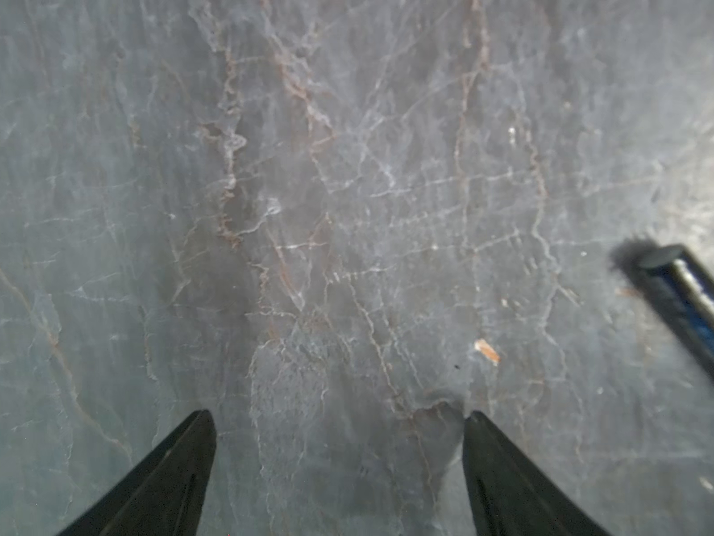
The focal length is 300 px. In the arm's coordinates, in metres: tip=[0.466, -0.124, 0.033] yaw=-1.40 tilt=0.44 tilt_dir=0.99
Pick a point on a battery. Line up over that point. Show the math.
Battery: pixel (682, 287)
Spot straight below the gripper: (350, 394)
Error right in the picture ≈ 0.086 m
Error up in the picture ≈ 0.047 m
Picture right, in the arm's axes = (cos(yaw), sin(yaw)) = (cos(-1.40), sin(-1.40)) = (0.170, -0.985)
Picture up, in the arm's axes = (-sin(yaw), cos(yaw)) = (0.985, 0.170)
Move = error right × picture right + error up × picture up = 0.086 × (0.170, -0.985) + 0.047 × (0.985, 0.170) = (0.061, -0.077) m
Goal = tip + move = (0.466, -0.124) + (0.061, -0.077) = (0.527, -0.201) m
Length of the move = √(0.061² + (-0.077)²) = 0.098 m
Lined up to begin with (within 0.02 m)? 0.098 ≥ 0.02, so no
